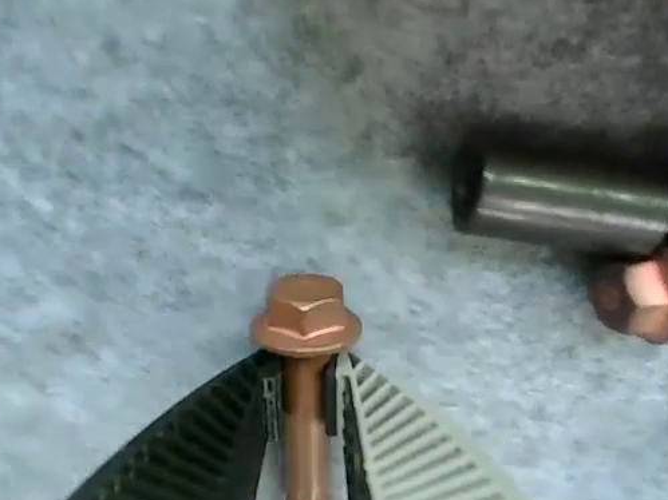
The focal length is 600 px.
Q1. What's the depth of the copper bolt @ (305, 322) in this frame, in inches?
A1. It's about 4.1 in away.

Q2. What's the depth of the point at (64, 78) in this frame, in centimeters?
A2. Around 10.0 cm.

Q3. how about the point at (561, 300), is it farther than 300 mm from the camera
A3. no

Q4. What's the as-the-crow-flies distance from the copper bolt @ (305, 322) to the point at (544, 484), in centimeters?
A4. That's roughly 6.6 cm.

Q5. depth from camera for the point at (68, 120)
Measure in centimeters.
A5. I'd say 10.2 cm.

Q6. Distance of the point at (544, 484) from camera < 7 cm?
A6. no

